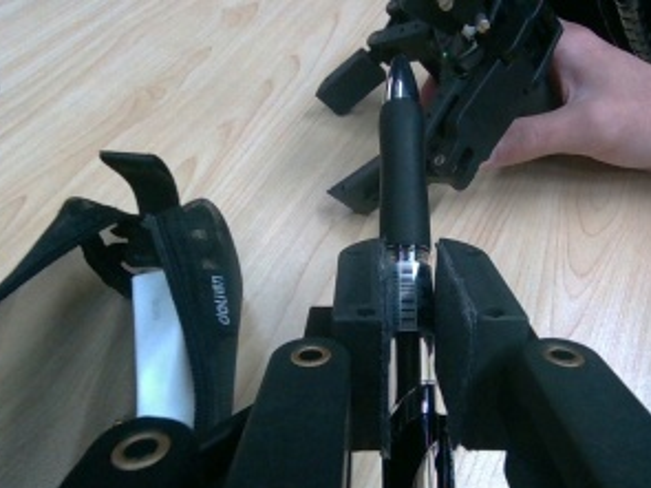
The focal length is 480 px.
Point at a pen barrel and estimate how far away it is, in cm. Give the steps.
Pixel: (404, 199)
Edges: (382, 174), (424, 174)
Span in pixels = 424 - 382 = 42 px
True span ≈ 1.0 cm
Distance from the camera = focal length * true span / span in pixels = 480 * 1.0 / 42 = 11.4 cm
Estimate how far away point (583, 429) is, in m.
0.058
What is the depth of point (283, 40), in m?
0.348
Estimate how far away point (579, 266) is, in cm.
25.2
